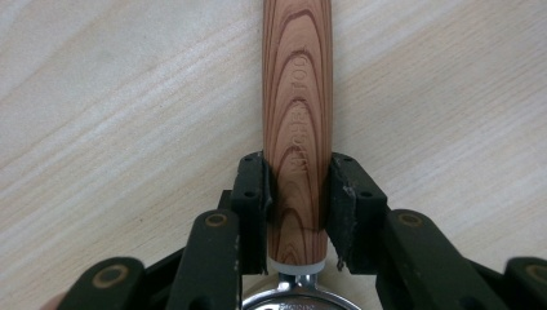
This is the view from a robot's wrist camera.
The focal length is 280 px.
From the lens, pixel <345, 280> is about 115 mm away.
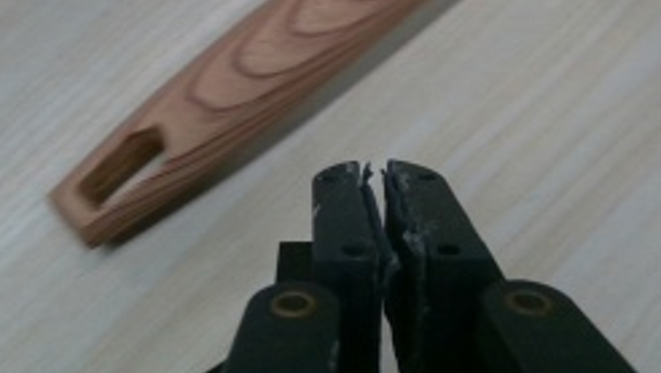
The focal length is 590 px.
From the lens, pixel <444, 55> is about 152 mm away.
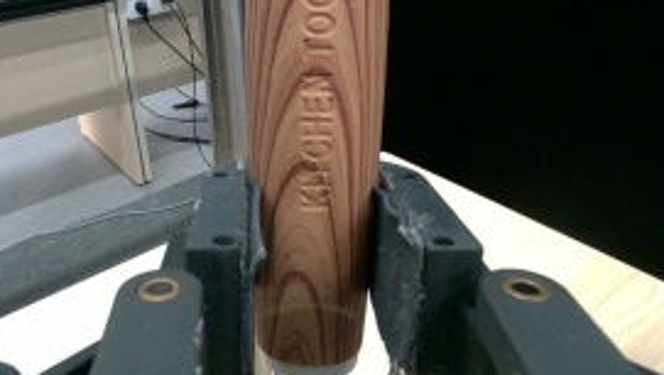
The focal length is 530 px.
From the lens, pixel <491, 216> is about 653 mm away.
